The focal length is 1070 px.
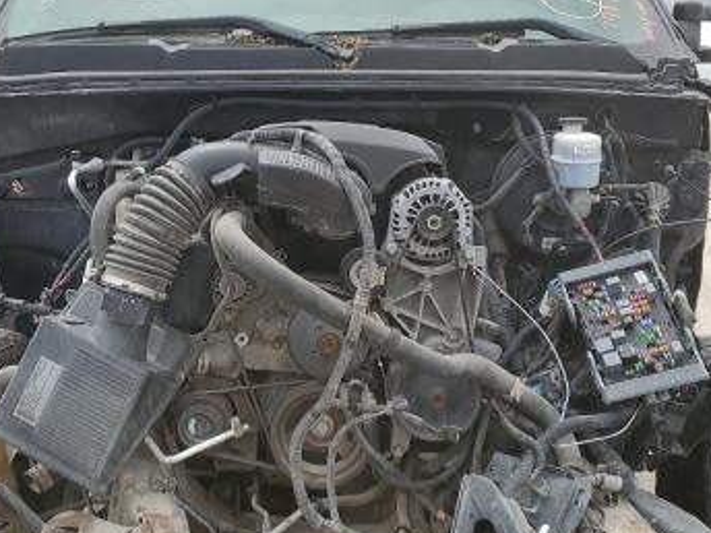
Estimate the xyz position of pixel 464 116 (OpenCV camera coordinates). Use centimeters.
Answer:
(28, -39, 280)

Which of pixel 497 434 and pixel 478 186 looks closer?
pixel 497 434

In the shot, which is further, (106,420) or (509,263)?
(509,263)

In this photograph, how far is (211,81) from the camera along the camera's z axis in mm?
2691

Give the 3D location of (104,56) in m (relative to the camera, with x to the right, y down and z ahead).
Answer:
(-0.66, -0.55, 2.80)

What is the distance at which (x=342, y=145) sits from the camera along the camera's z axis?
2.29m

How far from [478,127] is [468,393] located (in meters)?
0.84

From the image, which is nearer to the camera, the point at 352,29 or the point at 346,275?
the point at 346,275

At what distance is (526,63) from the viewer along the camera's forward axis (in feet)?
9.36

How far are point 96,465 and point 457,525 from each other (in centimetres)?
70

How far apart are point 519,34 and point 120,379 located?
166 cm

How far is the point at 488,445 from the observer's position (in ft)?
7.93

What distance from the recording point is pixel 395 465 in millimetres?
2339

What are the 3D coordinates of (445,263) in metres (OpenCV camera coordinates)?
(0.19, -0.01, 2.27)

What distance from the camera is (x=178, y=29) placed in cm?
307

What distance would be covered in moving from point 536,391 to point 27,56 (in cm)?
159

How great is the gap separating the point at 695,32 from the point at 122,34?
2098mm

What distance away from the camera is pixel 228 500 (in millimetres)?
2628

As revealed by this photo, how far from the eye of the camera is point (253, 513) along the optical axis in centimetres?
259

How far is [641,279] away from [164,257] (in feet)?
3.46

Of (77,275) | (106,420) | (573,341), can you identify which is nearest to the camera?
(106,420)

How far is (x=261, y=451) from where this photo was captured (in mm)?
2550

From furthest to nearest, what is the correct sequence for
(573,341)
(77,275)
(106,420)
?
(77,275), (573,341), (106,420)
